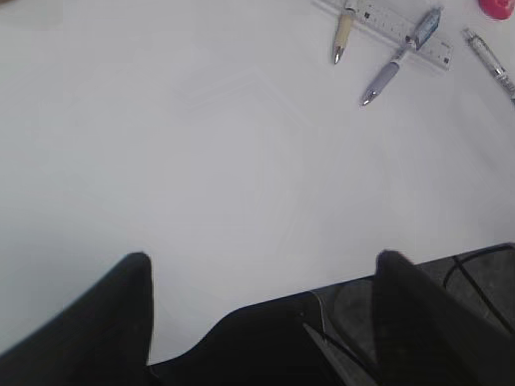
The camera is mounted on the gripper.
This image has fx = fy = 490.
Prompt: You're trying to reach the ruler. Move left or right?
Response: right

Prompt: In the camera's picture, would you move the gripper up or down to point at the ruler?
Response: up

